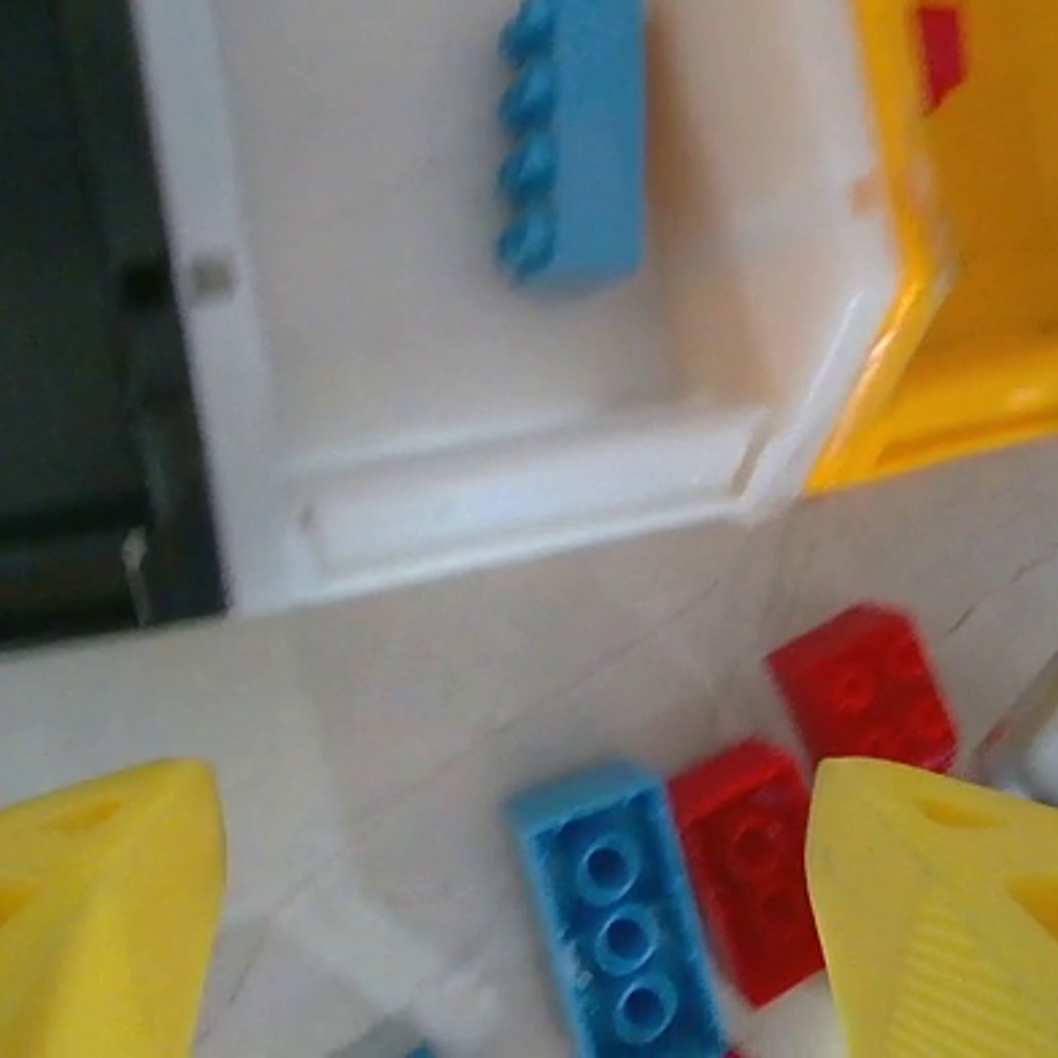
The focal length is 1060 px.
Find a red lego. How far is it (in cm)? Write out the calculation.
Pixel: (743, 802)
Endpoints: (726, 751), (788, 986)
Apparent span = sqrt((788 - 726)^2 + (986 - 751)^2) = 243 px
Physical span: about 5.2 cm
Distance = focal length * physical span / apparent span = 1060 * 5.2 / 243 = 22.7 cm
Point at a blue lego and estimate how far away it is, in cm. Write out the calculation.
Pixel: (597, 843)
Endpoints: (545, 940), (691, 903)
Apparent span = sqrt((691 - 545)^2 + (940 - 903)^2) = 151 px
Physical span: about 3.3 cm
Distance = focal length * physical span / apparent span = 1060 * 3.3 / 151 = 23.2 cm
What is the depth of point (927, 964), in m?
0.069
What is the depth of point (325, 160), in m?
0.236
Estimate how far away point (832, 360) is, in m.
0.199
